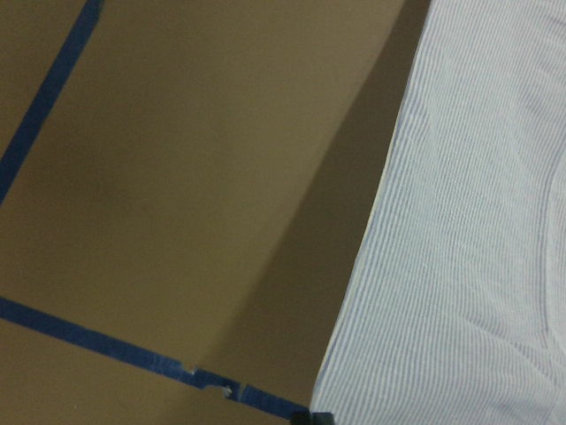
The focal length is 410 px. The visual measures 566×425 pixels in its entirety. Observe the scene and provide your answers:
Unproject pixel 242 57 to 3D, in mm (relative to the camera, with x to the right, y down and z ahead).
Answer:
(-24, -91, 239)

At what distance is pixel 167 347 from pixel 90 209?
0.272ft

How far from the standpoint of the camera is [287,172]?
0.241 meters

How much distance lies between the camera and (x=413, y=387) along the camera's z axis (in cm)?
23.8

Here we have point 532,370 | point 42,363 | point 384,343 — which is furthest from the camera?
point 532,370

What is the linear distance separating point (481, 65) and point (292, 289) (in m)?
0.193

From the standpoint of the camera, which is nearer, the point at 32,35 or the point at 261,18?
the point at 32,35

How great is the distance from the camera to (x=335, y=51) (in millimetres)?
251

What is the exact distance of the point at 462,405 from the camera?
24.4cm

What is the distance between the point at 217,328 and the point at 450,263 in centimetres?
14.7

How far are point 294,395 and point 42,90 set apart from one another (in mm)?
212

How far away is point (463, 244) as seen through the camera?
0.260 m

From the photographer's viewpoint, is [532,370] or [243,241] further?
[532,370]

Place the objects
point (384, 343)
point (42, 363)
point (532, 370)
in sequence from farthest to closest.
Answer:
point (532, 370)
point (384, 343)
point (42, 363)

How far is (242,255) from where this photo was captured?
233 millimetres

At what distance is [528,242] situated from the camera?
27.3cm

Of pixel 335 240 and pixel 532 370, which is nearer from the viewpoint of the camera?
pixel 335 240

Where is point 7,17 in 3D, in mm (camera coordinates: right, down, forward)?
(-143, -103, 212)

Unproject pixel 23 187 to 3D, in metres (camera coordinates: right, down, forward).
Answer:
(-0.132, -0.014, 0.209)

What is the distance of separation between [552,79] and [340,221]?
0.186 meters

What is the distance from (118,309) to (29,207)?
0.068 metres

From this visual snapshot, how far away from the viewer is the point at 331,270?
0.239 m

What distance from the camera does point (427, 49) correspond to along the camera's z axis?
263mm
